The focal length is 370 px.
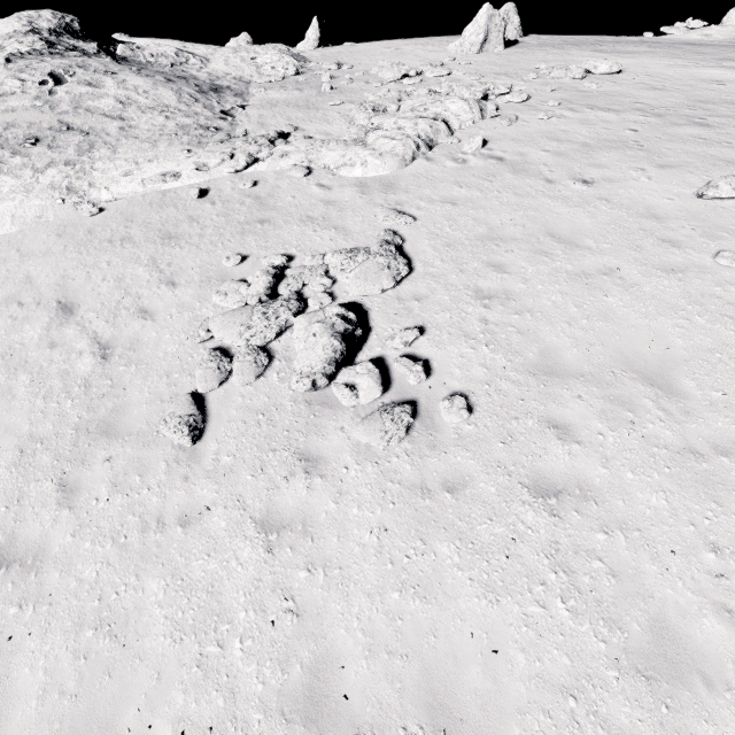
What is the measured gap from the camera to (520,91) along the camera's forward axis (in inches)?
670

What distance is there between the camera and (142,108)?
52.0 ft

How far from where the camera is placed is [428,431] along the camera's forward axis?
20.8 feet

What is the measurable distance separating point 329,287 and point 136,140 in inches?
469

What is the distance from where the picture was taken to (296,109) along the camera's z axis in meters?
17.9

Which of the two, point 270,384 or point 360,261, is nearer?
point 270,384

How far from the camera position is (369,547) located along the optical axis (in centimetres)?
534

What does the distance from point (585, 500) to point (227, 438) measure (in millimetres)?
5893

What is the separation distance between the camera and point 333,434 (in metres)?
6.48

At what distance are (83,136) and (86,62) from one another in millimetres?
7271

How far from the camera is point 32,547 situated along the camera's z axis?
5785 mm

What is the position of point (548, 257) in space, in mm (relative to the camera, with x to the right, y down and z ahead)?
(4318, -2618, 8773)

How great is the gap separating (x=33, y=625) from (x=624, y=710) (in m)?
7.63

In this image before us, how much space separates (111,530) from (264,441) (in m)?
2.66

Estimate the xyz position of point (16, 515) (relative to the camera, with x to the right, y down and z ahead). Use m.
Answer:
(-5.85, 2.46, 6.12)

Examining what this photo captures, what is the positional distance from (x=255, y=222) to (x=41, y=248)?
21.4ft

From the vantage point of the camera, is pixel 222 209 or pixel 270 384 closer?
pixel 270 384

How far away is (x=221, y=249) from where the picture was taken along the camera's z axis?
10.3m

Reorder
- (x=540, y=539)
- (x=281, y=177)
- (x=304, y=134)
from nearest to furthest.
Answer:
(x=540, y=539) < (x=281, y=177) < (x=304, y=134)

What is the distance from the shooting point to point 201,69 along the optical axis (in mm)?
22469

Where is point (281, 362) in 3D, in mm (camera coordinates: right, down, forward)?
(-1760, -106, 7559)

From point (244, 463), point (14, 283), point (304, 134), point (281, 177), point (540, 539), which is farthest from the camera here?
point (304, 134)

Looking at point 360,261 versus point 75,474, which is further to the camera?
point 360,261
